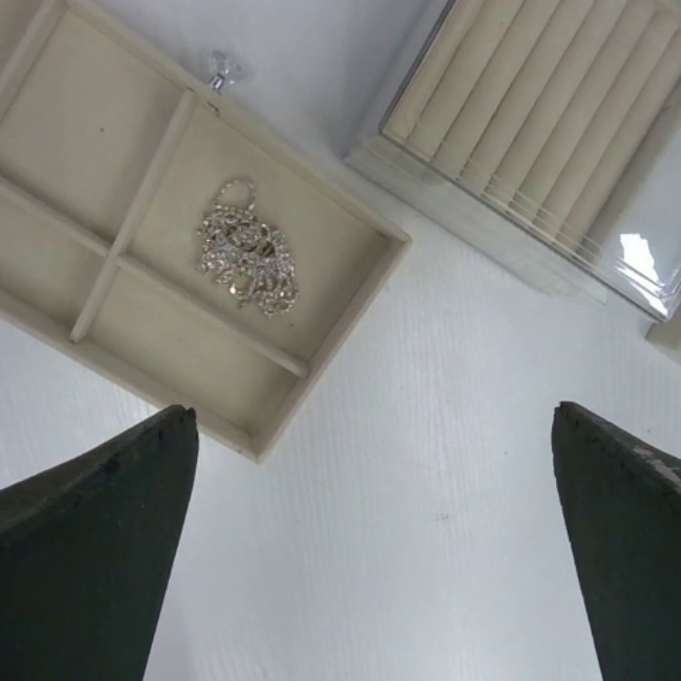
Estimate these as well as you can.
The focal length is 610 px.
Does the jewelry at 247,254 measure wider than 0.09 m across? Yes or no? No
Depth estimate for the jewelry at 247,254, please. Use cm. 29.8 cm from the camera.
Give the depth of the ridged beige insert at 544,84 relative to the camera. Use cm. Roughly 31.3 cm.
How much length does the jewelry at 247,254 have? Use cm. I make the jewelry at 247,254 about 6.1 cm.
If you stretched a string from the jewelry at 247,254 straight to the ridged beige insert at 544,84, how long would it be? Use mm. The distance is about 174 mm.
